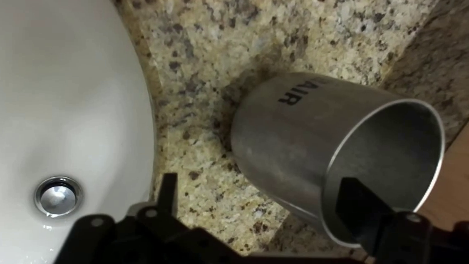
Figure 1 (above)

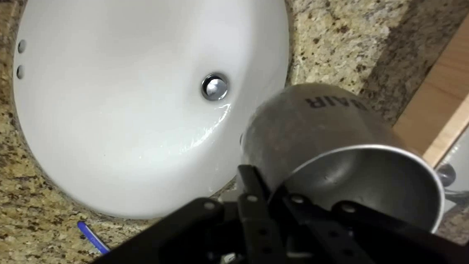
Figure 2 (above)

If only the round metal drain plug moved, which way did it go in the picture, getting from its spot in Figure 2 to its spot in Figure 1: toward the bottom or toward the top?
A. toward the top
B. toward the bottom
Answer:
B
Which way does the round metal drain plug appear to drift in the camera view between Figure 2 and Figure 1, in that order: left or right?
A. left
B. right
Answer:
A
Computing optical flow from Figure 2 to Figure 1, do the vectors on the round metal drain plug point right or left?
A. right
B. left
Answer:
B
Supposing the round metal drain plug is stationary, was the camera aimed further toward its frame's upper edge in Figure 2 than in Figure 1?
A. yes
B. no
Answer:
B
